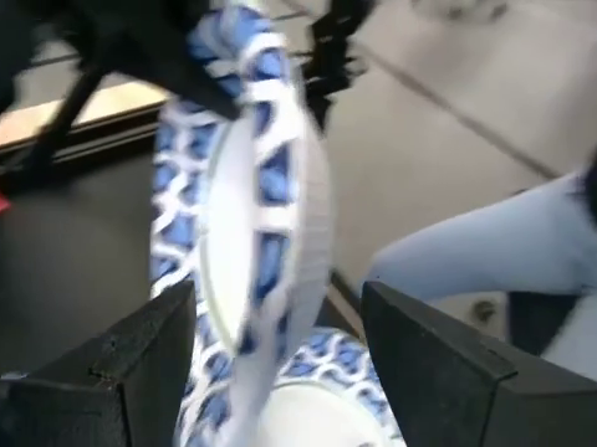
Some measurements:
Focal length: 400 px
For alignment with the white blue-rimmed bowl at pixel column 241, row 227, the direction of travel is left.
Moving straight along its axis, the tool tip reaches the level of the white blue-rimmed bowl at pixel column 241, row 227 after 0.107 m.
